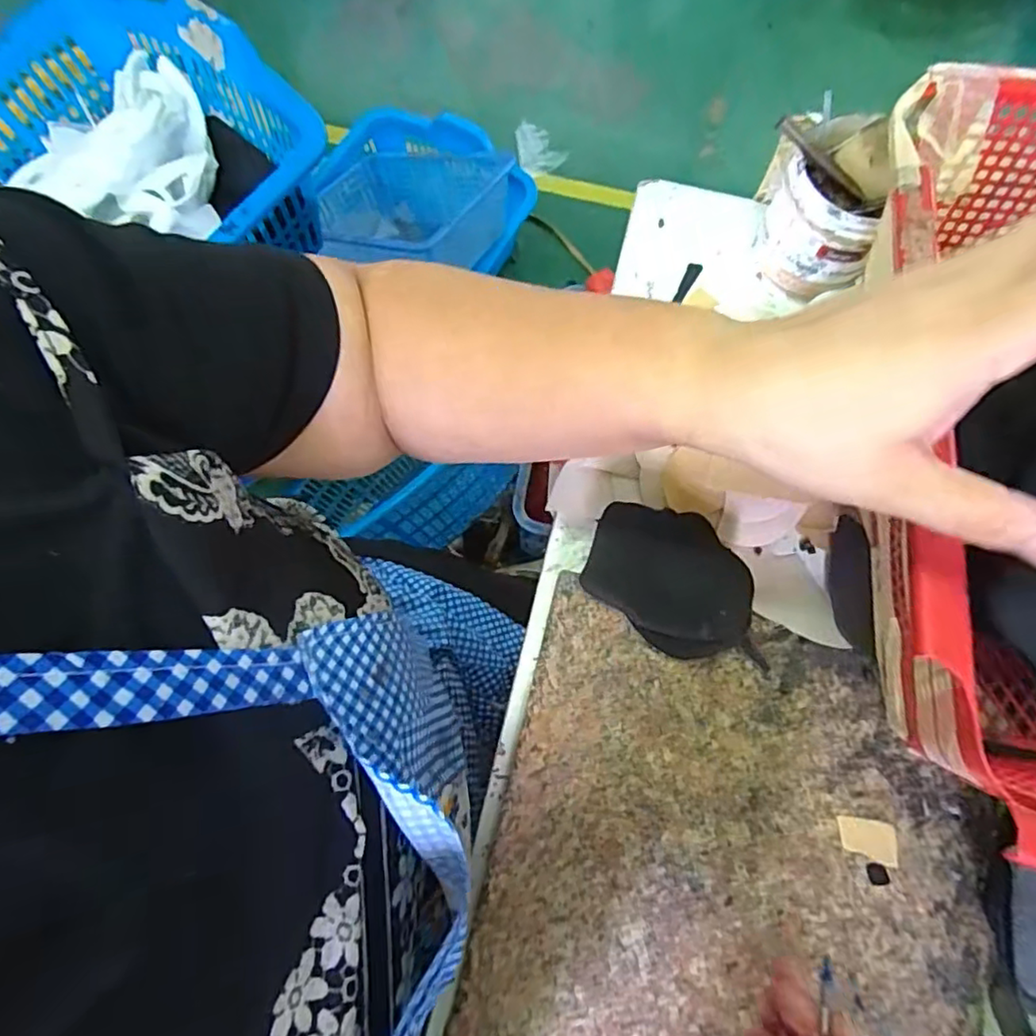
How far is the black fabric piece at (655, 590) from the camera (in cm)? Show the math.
Edge pixels: (579, 583), (753, 583)
Physical size: about 11.2 cm
Apparent size = 753 - 579 = 174 px
Focal length: about 610 px
Depth = focal length * physical size / apparent size = 610 * 11.2 / 174 = 39.3 cm
